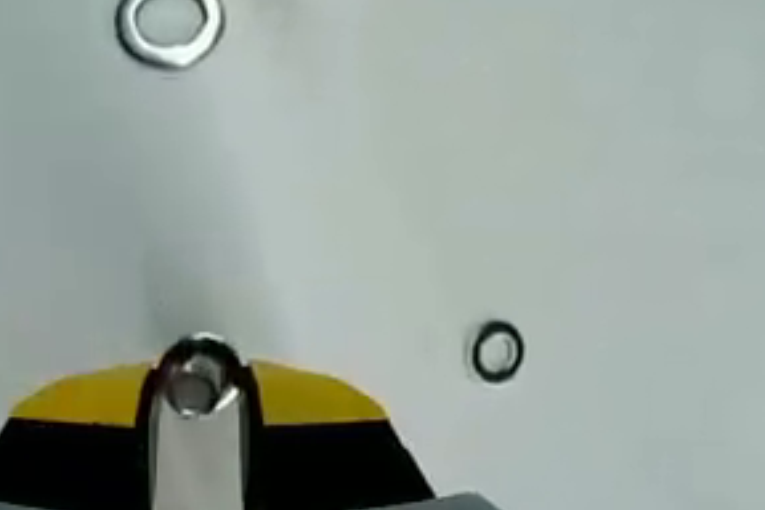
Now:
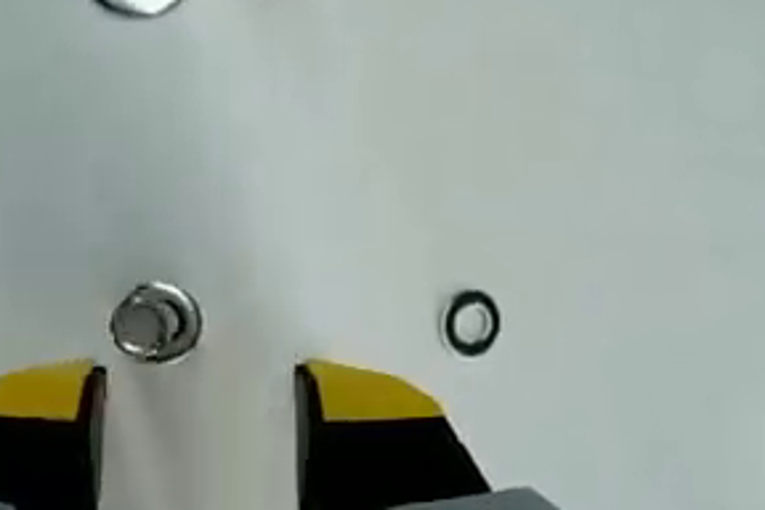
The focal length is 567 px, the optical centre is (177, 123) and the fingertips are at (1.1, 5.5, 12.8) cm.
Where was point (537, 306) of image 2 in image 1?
[556, 330]
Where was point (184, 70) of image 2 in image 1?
[215, 117]
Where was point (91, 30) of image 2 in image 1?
[124, 82]
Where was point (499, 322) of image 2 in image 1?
[523, 350]
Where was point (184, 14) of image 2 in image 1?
[214, 63]
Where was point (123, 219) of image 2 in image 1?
[156, 266]
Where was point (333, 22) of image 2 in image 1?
[356, 64]
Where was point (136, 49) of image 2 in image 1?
[169, 99]
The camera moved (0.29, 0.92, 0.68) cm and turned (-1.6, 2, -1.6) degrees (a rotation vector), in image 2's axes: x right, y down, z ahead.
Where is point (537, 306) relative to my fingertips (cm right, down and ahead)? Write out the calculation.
Same point in image 1: (556, 330)
Lens distortion: too large to triangulate
Depth: about 13.6 cm
Right of the camera: about 10.6 cm
Down from the camera: about 5.4 cm
From the fingertips = (right, down, depth) - fingertips = (10.6, 5.4, 13.6) - (1.1, 5.5, 12.8) = (9.5, -0.1, 0.8) cm
Would closing now pinch that exact spot? no
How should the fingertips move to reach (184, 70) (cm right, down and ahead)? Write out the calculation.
Same point in image 1: (215, 117)
Lens distortion: small
Corrected for the turn = (215, 117) rotated by (1.6, -2, 1.6) degrees = (196, 102)
Disparity in y = 102 - 70 = 32 px
Pixels from centre = 102 - 123 = -21 px
Depth = (focal length * move down - pixels from centre * move ahead) / disparity = (567 * 0.92 - (-21) * 0.68) / 32 = (521.64 - (-14.28)) / 32 = 535.92 / 32 = 16.7 cm
Right of the camera = (x - centre x) * depth / focal length = (184 - 177) * 16.7 / 567 = 0.2 cm
Down from the camera = (y - centre y) * depth / focal length = (70 - 123) * 16.7 / 567 = -1.6 cm
From the fingertips = (right, down, depth) - fingertips = (0.2, -1.6, 16.7) - (1.1, 5.5, 12.8) = (-0.9, -7.1, 3.9) cm
Would closing now pinch that exact spot? no
